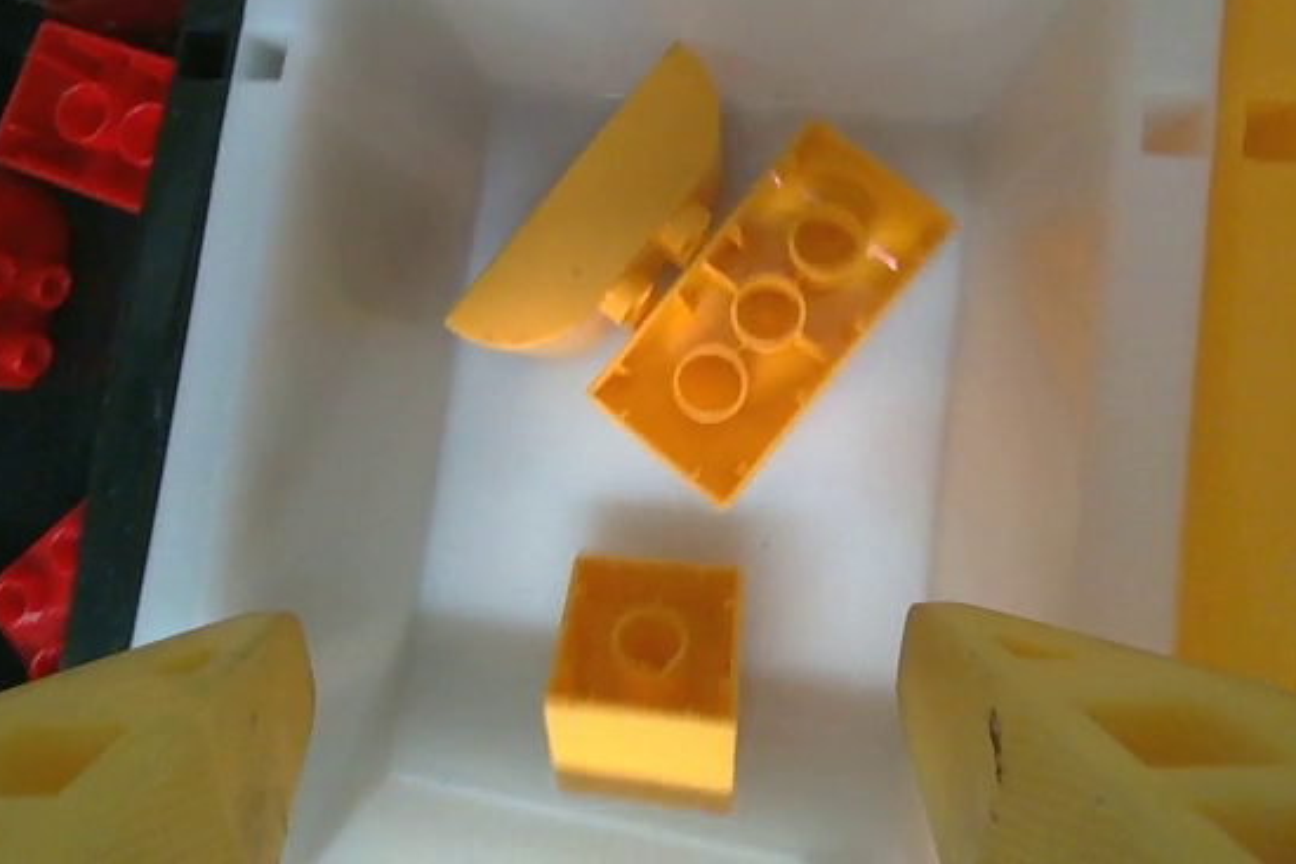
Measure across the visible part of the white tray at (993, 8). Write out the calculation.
Actual size ≈ 12.0 cm
Edges: (190, 339), (1191, 364)
Size in the image = √((1191 - 190)² + (364 - 339)²) = 1001 px
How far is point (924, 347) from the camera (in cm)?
17.6
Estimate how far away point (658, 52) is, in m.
0.17
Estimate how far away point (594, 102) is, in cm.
19.0
